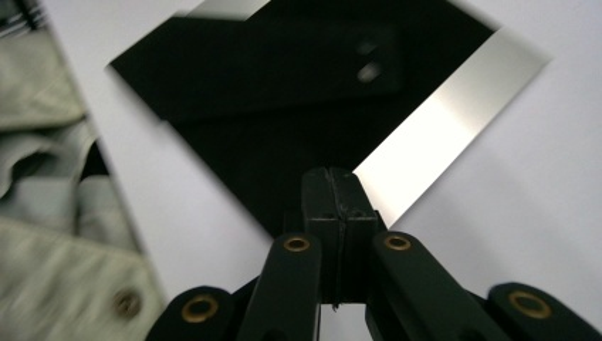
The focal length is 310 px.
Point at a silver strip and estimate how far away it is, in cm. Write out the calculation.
Pixel: (453, 100)
Edge pixels: (426, 100), (469, 142)
Apparent size = √((469 − 426)² + (142 − 100)²) = 60 px
Actual size ≈ 2.9 cm
Depth = focal length × actual size ÷ apparent size = 310 × 2.9 ÷ 60 = 15.0 cm
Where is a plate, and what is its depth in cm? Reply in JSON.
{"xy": [453, 124], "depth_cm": 15.0}
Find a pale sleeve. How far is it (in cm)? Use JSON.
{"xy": [50, 198], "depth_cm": 18.3}
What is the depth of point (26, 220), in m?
0.17
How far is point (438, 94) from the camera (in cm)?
15.5
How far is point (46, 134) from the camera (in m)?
0.20
